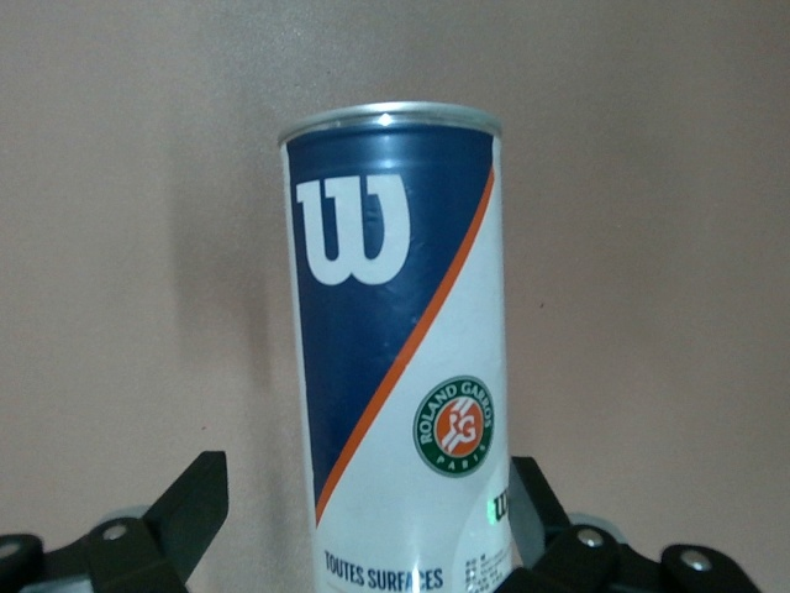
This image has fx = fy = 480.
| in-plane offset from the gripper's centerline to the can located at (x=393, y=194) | 0.9 cm to the right; 9.4 cm up |
